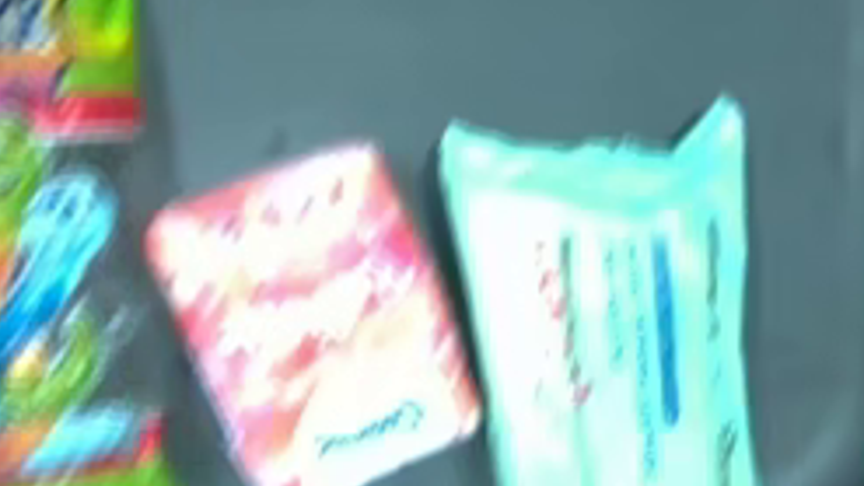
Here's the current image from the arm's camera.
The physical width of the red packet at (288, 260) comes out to 56 mm.
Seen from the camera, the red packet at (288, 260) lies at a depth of 253 mm.
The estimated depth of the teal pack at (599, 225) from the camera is 276 mm.
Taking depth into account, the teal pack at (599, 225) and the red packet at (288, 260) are 73 mm apart.
